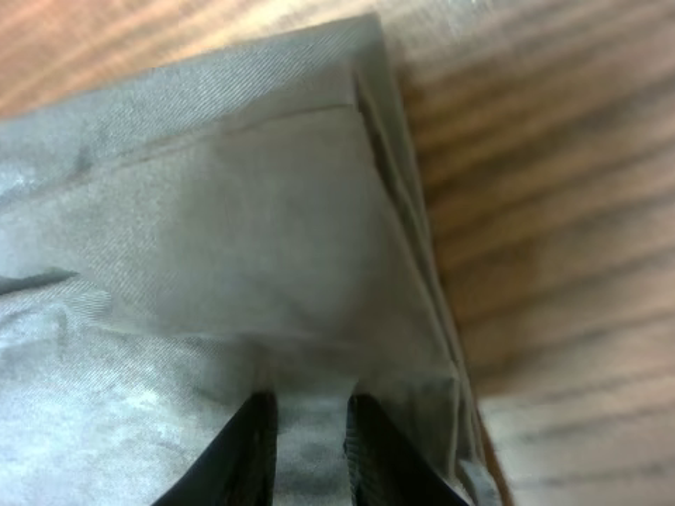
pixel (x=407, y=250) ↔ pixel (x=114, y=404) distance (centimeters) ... 8.0
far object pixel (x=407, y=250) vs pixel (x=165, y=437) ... pixel (x=165, y=437)
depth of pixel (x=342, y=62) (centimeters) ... 8.0
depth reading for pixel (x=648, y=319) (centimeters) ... 8.5
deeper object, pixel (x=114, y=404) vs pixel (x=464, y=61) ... pixel (x=114, y=404)
